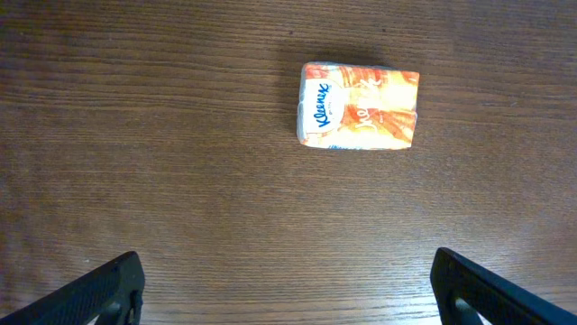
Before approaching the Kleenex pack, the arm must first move 4.6 centimetres to the right and 2.1 centimetres up.
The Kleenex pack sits 18.8 centimetres from the camera.
